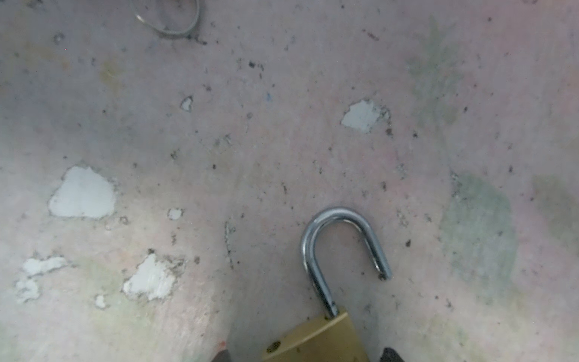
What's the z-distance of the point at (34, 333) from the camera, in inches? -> 3.6
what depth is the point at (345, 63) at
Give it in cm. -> 9.4
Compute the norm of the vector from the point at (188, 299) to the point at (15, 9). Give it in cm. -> 10.3
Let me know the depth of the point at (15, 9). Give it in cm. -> 9.2
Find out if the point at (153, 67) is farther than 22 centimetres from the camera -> no
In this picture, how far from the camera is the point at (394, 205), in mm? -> 93
